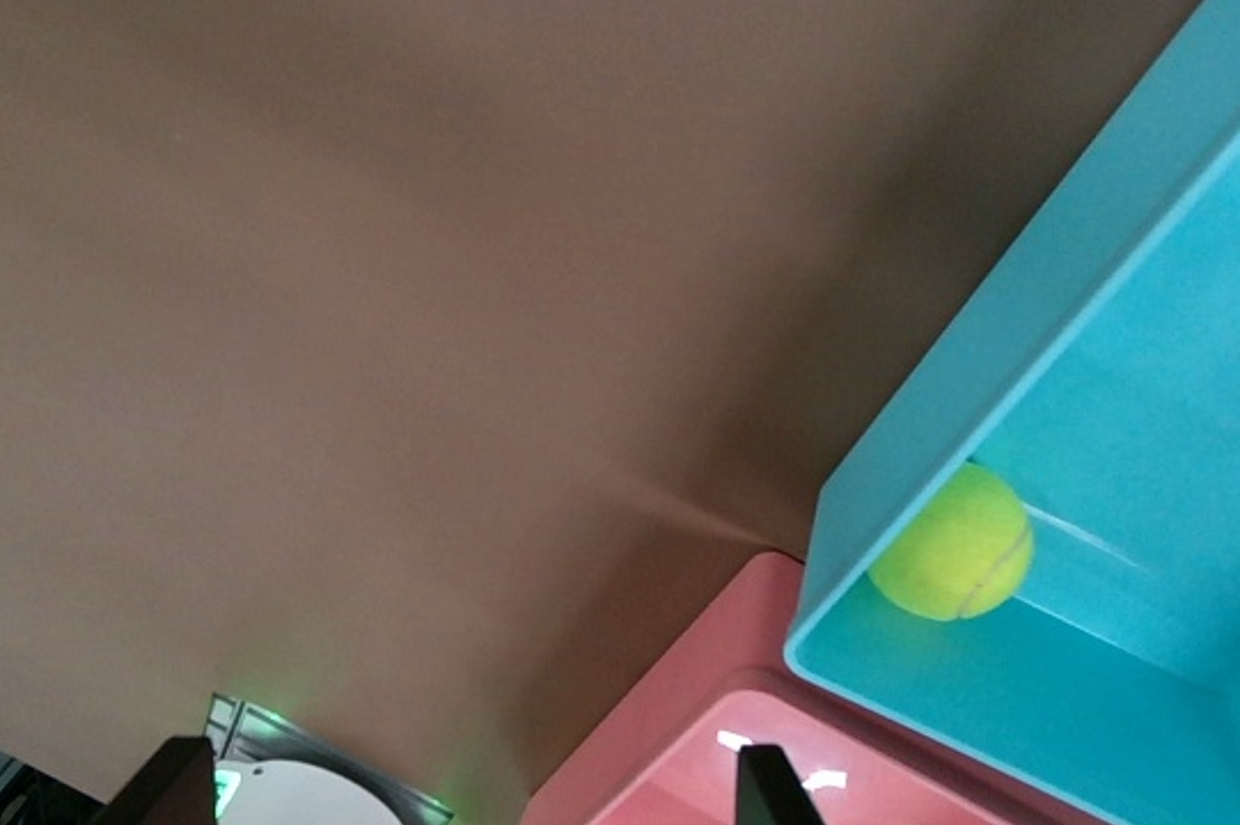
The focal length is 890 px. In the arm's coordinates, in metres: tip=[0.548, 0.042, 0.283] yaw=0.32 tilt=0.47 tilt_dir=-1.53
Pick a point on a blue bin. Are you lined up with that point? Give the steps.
Blue bin: at (1144, 379)
Where the gripper would land: (597, 237)
Gap right in the picture ~ 0.236 m
Gap up in the picture ~ -0.041 m
Picture right, in the arm's axes = (cos(yaw), sin(yaw)) = (cos(0.32), sin(0.32)) = (0.949, 0.315)
Picture up, in the arm's axes = (-sin(yaw), cos(yaw)) = (-0.315, 0.949)
Move = gap right * picture right + gap up * picture up = 0.236 * (0.949, 0.315) + (-0.041) * (-0.315, 0.949) = (0.237, 0.035) m
Target = tip + move = (0.548, 0.042) + (0.237, 0.035) = (0.785, 0.077) m
Length of the move = sqrt(0.237**2 + 0.035**2) = 0.240 m
Lined up (within 0.02 m)? 0.240 >= 0.02, so no
